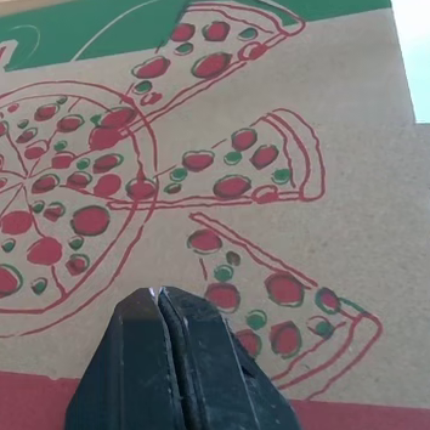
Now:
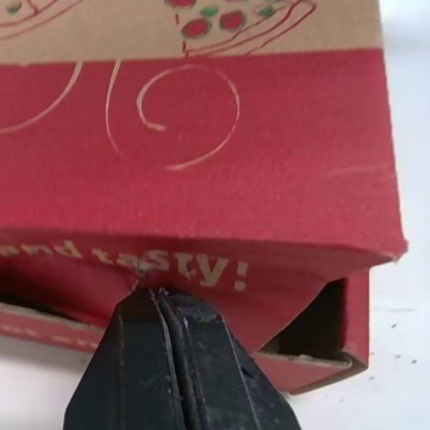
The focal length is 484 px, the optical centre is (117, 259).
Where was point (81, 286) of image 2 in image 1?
out of view
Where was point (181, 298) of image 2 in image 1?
on the gripper
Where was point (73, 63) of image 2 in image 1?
hidden
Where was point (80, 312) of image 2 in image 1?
out of view
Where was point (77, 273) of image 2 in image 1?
out of view
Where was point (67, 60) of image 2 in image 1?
hidden
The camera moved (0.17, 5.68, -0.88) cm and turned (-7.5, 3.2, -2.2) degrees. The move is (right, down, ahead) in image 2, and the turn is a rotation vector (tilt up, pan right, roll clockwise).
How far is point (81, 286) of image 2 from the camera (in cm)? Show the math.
Same point in image 1: out of view, so can't triangulate
Depth ~ 11.1 cm
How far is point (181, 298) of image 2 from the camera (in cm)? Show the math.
Same point in image 1: it moves with the camera, so can't triangulate
Depth ~ 9.2 cm
